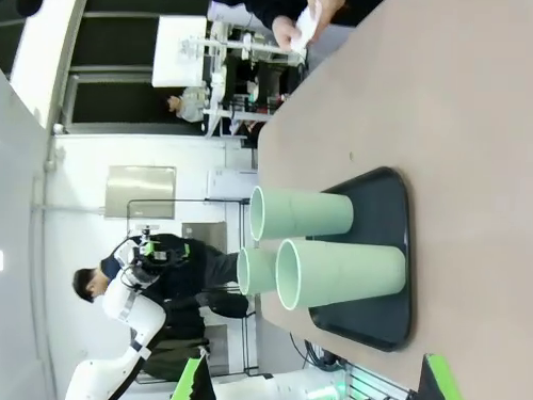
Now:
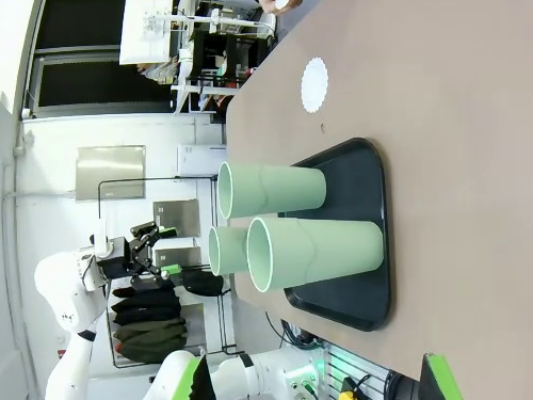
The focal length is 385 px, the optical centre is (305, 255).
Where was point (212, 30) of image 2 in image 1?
[244, 56]
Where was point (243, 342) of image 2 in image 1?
[266, 364]
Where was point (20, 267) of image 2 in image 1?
[47, 279]
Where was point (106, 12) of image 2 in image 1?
[139, 33]
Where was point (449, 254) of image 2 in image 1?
[466, 277]
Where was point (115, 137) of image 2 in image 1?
[146, 157]
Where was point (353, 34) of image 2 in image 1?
[380, 67]
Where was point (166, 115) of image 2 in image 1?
[198, 138]
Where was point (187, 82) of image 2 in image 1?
[219, 107]
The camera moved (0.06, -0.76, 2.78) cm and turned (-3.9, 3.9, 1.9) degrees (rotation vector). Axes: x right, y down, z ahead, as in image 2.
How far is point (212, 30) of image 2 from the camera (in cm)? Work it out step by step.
Match in image 1: (244, 56)
Lens distortion: too large to triangulate
Depth by eye ~ 269.1 cm
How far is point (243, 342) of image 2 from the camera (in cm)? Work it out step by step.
Match in image 1: (266, 364)
Lens distortion: small
With the camera's turn undone = (266, 364) rotated by (3.9, -3.9, -1.9) degrees = (243, 339)
Disparity in y = 339 - 342 = -3 px, too small to triangulate
Depth by eye ~ 410.7 cm
